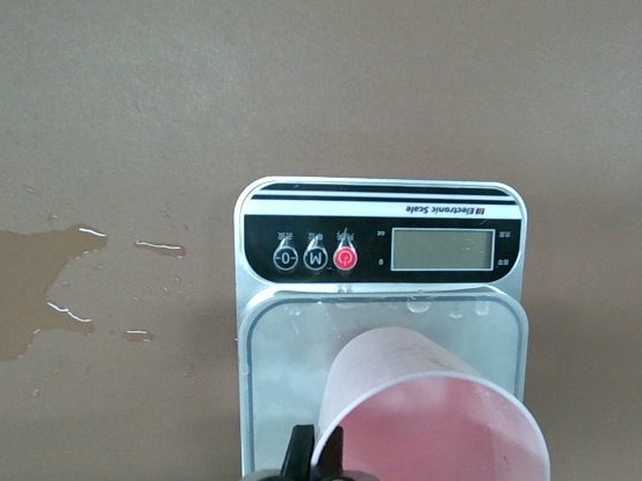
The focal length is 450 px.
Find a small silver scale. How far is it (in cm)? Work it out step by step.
Pixel: (343, 258)
Opposite edges: (238, 325), (526, 317)
Apparent size = √((526 − 238)² + (325 − 317)²) = 288 px
True size ≈ 14.2 cm
Distance from the camera = focal length × true size ÷ apparent size = 450 × 14.2 ÷ 288 = 22.2 cm
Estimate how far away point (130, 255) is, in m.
0.23
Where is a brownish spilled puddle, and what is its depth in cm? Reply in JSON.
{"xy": [14, 270], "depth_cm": 22.3}
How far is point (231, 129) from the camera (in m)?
0.23
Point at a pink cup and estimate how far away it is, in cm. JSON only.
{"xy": [427, 424], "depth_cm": 22.8}
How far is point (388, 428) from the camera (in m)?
0.23
